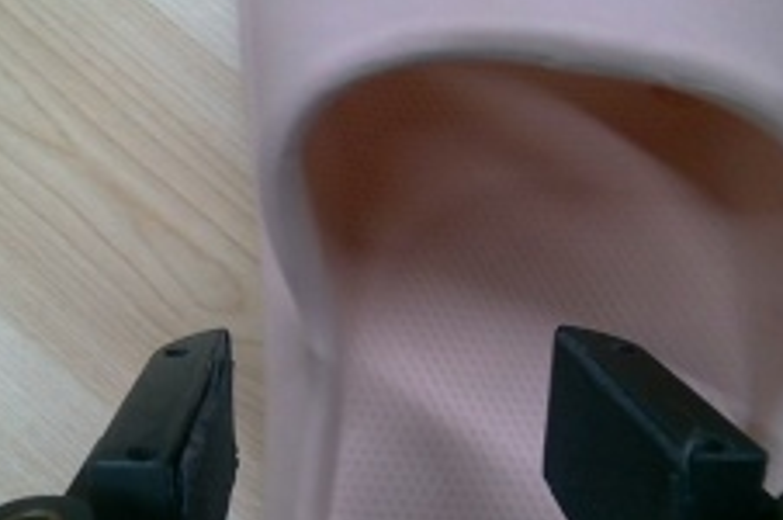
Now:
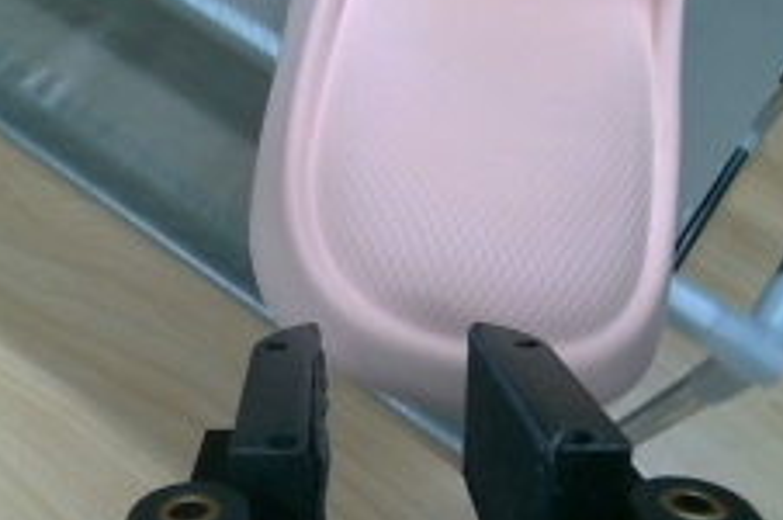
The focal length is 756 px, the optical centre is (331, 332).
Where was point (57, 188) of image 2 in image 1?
out of view
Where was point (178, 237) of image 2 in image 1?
out of view
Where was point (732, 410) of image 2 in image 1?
out of view
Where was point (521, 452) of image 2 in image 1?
on the gripper
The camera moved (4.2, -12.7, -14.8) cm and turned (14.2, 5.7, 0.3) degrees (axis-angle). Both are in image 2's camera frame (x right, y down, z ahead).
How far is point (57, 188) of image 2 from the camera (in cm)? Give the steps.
Same point in image 1: out of view, so can't triangulate
Depth by eye: about 39.8 cm
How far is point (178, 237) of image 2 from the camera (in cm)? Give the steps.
Same point in image 1: out of view, so can't triangulate
Depth by eye: about 38.8 cm
